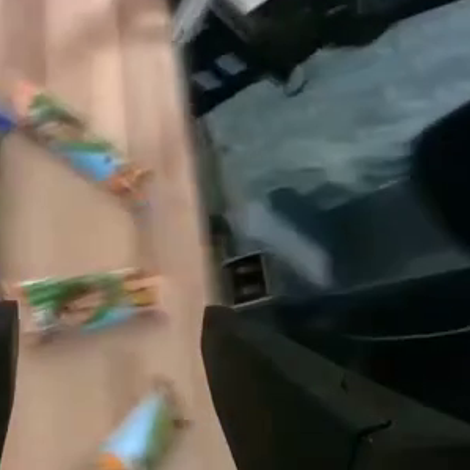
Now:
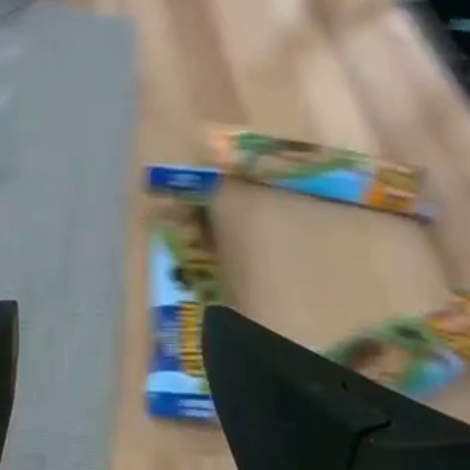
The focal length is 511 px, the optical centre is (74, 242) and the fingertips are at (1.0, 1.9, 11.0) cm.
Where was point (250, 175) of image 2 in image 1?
[35, 132]
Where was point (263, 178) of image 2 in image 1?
[43, 139]
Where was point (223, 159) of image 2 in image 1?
[19, 111]
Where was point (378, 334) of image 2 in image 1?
[90, 281]
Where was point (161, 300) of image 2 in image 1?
out of view
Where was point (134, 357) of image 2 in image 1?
out of view
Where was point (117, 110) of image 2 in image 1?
out of view
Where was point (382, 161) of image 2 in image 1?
[124, 157]
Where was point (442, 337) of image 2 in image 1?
[124, 291]
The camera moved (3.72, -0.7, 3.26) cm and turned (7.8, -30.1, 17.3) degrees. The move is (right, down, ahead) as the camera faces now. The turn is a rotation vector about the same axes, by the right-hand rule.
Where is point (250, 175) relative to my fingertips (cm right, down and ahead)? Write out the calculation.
Match in image 1: (35, 132)
Lens distortion: small
Corrected for the turn = (35, 132) rotated by (-7.8, 30.1, -17.3) degrees = (290, 172)
Disparity in x = 290 - 250 = 40 px
Pixels from centre = 290 - 74 = 216 px
Depth = (focal length * move right - pixels from centre * move ahead) / disparity = (511 * 3.72 - 216 * 3.26) / 40 = (1900.92 - 704.16) / 40 = 1196.76 / 40 = 29.9 cm
Right of the camera = (x - centre x) * depth / focal length = (250 - 74) * 29.9 / 511 = 10.3 cm
Down from the camera = (y - centre y) * depth / focal length = (175 - 242) * 29.9 / 511 = -3.9 cm
From the fingertips = (right, down, depth) - fingertips = (10.3, -3.9, 29.9) - (1.0, 1.9, 11.0) = (9.3, -5.8, 18.9) cm
Between the fingers? no
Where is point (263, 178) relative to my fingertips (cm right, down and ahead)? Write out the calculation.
Match in image 1: (43, 139)
Lens distortion: small
Corrected for the turn = (43, 139) rotated by (-7.8, 30.1, -17.3) degrees = (301, 175)
Disparity in x = 301 - 263 = 38 px
Pixels from centre = 301 - 74 = 227 px
Depth = (focal length * move right - pixels from centre * move ahead) / disparity = (511 * 3.72 - 227 * 3.26) / 38 = (1900.92 - 740.02) / 38 = 1160.9 / 38 = 30.6 cm
Right of the camera = (x - centre x) * depth / focal length = (263 - 74) * 30.6 / 511 = 11.3 cm
Down from the camera = (y - centre y) * depth / focal length = (178 - 242) * 30.6 / 511 = -3.8 cm
From the fingertips = (right, down, depth) - fingertips = (11.3, -3.8, 30.6) - (1.0, 1.9, 11.0) = (10.3, -5.7, 19.6) cm
Between the fingers? no
